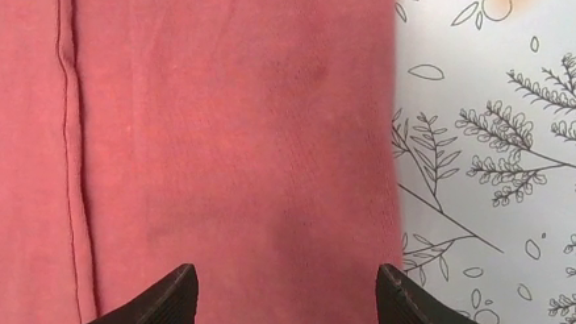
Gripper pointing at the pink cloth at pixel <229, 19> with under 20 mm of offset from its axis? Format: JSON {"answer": false}
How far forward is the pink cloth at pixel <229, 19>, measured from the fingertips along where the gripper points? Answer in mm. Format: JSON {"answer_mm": 90}
